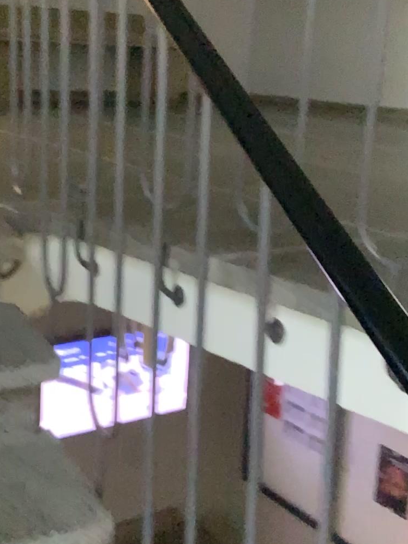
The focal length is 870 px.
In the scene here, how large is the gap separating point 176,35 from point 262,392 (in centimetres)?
43

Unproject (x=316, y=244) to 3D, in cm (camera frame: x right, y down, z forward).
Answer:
(11, -3, 85)

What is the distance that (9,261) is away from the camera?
1875mm

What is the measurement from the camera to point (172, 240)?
2.07 meters

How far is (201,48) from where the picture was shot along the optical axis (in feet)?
3.45

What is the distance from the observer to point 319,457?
91cm

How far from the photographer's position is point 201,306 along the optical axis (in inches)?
50.5

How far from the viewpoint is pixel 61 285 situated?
6.55 feet

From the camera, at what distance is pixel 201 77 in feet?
3.47

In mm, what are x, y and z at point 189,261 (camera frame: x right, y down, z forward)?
(-33, -24, 1937)

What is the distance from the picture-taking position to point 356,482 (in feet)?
2.92

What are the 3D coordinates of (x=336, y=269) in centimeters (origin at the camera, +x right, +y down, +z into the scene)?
(12, 0, 81)

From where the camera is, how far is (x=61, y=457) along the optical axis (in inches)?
62.4
